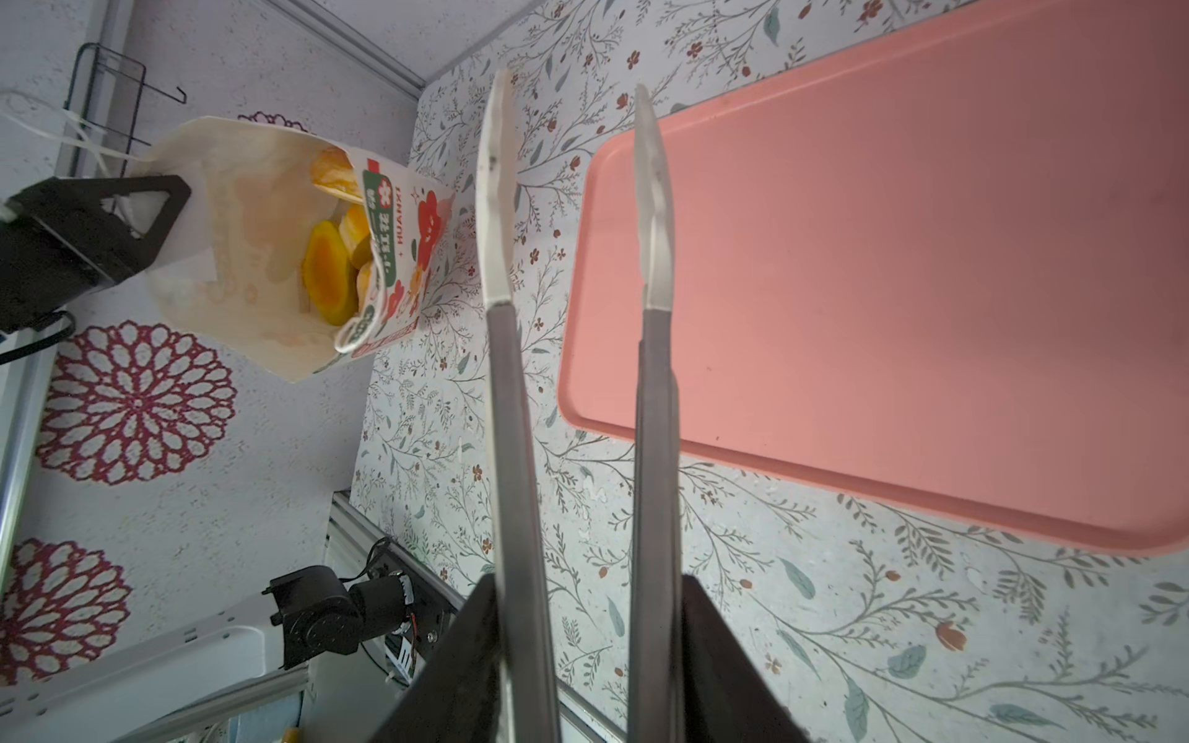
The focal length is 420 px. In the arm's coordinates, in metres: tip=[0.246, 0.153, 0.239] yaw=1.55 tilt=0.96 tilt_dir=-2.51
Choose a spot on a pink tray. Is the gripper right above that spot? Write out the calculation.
Pink tray: pixel (901, 257)
Going straight down, the gripper lands at: (586, 598)
Error right in the image ~ 0.062 m
Error up in the image ~ 0.142 m
Image right, in the arm's axes = (cos(yaw), sin(yaw)) = (cos(1.55), sin(1.55)) = (0.021, 1.000)
Image up, in the arm's axes = (-sin(yaw), cos(yaw)) = (-1.000, 0.021)
Move = error right * image right + error up * image up = 0.062 * (0.021, 1.000) + 0.142 * (-1.000, 0.021) = (-0.141, 0.065) m
New position = tip + move = (0.246, 0.153) + (-0.141, 0.065) = (0.105, 0.218) m
Distance to move = sqrt((-0.141)**2 + 0.065**2) = 0.155 m
Lined up (within 0.02 m)? 0.155 >= 0.02, so no
